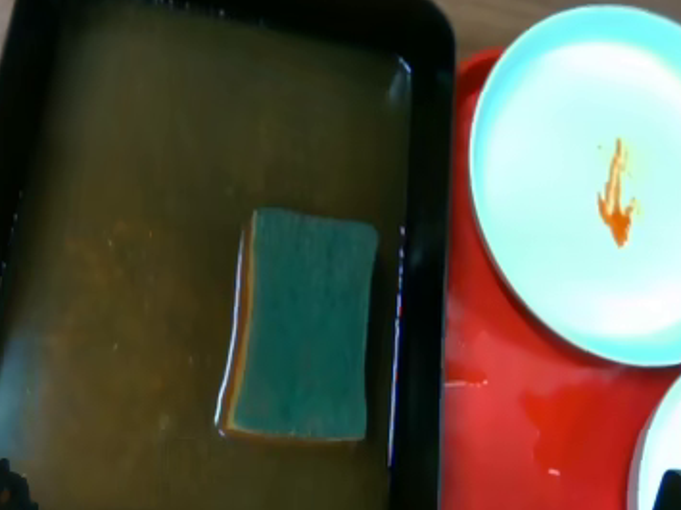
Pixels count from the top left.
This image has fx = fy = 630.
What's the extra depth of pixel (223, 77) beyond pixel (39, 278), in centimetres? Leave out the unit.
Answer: 4.7
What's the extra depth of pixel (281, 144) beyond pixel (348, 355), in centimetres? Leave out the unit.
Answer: 5.2
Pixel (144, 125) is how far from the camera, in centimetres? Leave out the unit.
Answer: 28.6
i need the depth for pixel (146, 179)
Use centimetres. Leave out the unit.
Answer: 27.9
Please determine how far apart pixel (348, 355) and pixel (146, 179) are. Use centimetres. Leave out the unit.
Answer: 12.0
